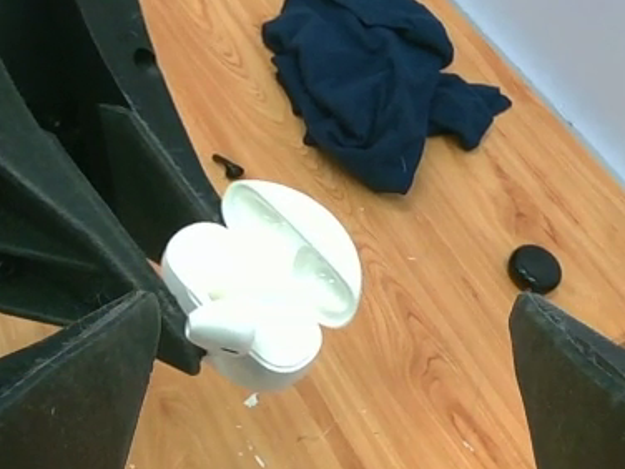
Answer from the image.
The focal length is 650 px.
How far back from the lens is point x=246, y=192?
17.0 cm

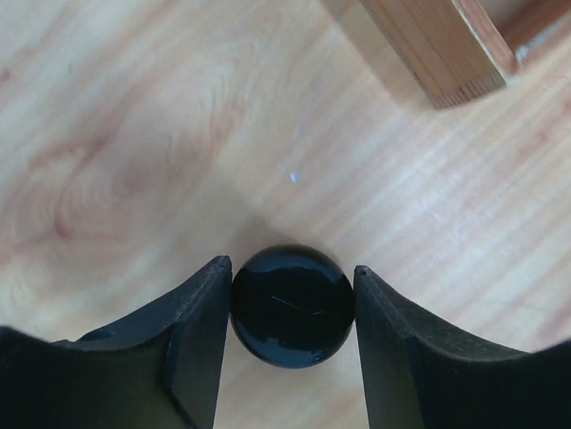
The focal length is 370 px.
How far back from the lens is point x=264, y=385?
17.0 cm

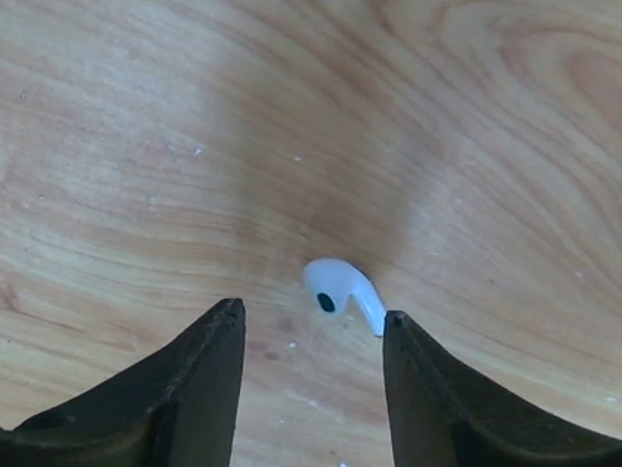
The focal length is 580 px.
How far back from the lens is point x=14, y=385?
17.3 cm

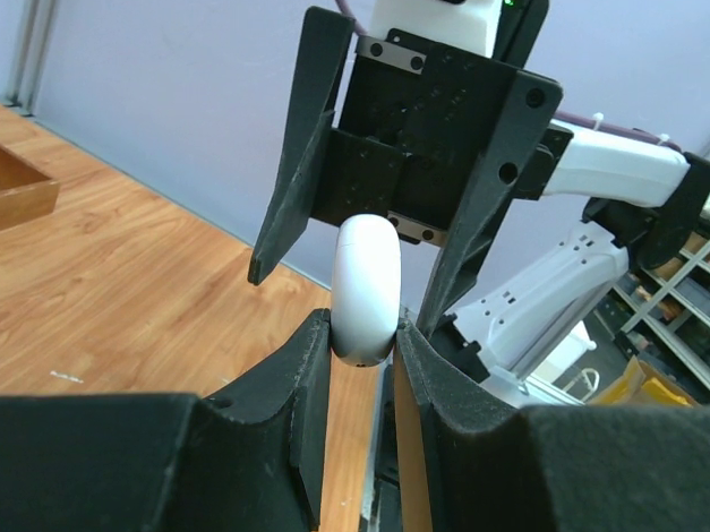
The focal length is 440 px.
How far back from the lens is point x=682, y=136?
66.9 cm

